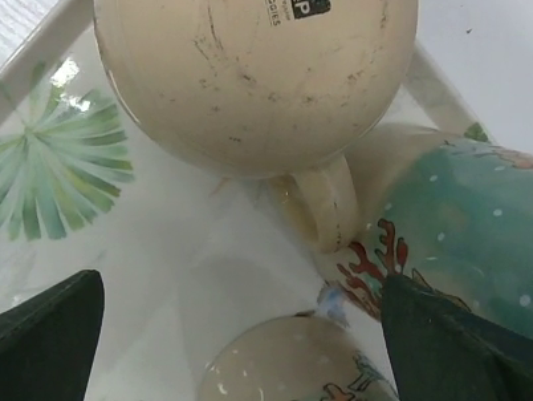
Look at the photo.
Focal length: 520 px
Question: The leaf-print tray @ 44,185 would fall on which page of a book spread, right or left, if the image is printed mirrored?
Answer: Right

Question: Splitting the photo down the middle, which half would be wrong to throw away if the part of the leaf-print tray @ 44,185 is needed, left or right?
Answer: Left

